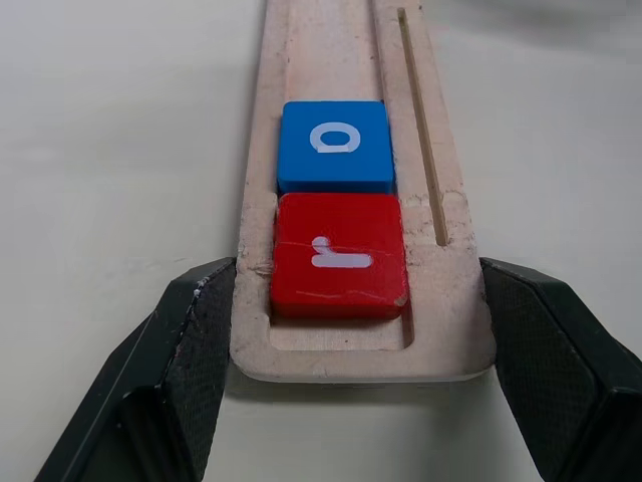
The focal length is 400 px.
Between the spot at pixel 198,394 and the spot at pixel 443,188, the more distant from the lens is the spot at pixel 443,188.
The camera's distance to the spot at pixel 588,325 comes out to 7 cm.
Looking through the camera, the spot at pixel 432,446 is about 8 cm away.
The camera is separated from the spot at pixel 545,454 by 7 cm.
